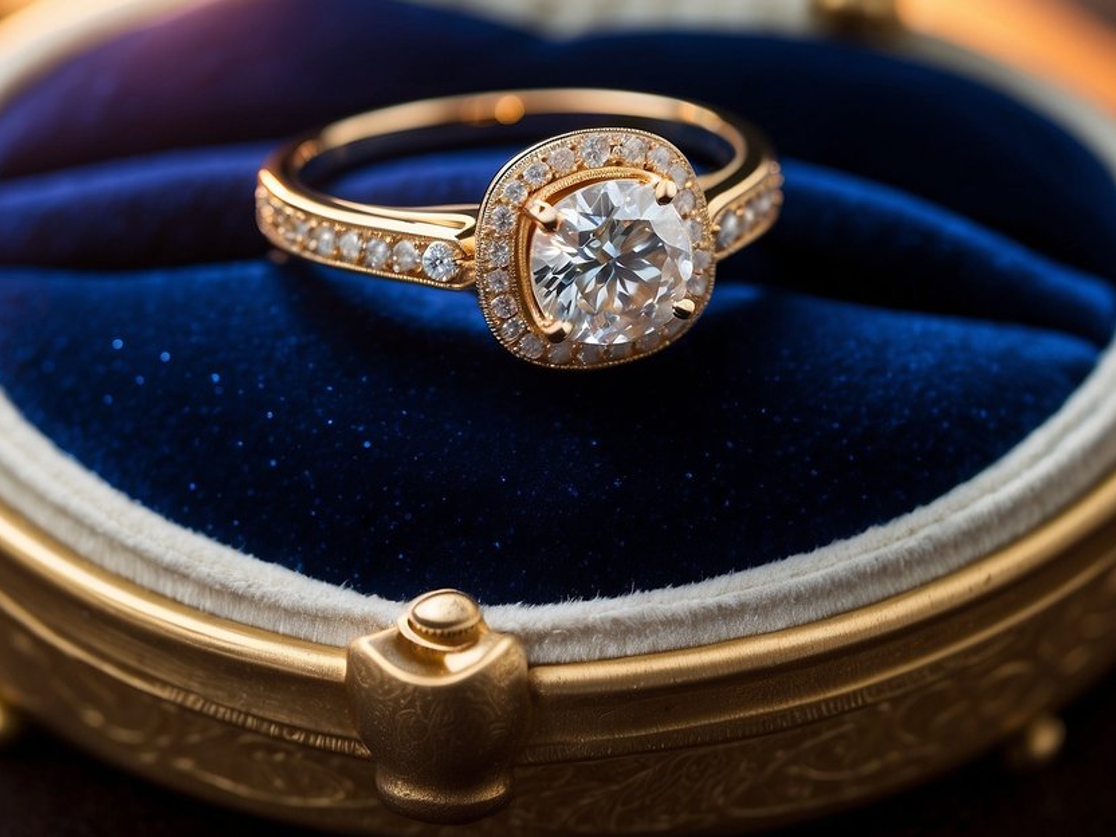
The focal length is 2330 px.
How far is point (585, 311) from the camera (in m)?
0.090
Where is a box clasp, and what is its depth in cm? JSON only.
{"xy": [441, 708], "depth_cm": 7.9}
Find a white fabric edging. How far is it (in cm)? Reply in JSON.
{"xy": [550, 632], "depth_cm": 8.2}
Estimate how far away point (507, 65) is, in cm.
12.2
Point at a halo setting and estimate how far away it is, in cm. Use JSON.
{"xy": [594, 248], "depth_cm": 9.0}
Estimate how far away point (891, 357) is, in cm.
9.4
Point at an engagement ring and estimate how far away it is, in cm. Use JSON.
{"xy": [546, 216], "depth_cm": 9.0}
